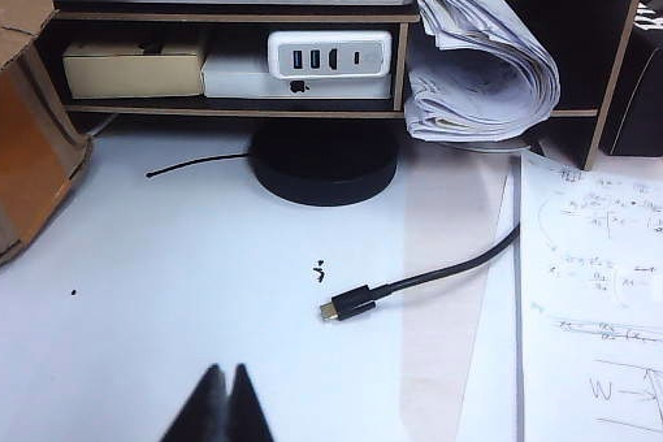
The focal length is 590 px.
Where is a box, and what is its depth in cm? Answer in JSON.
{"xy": [154, 63], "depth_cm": 39.8}
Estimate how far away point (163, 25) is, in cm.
42.6
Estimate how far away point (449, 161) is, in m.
0.42
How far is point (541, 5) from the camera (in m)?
0.46
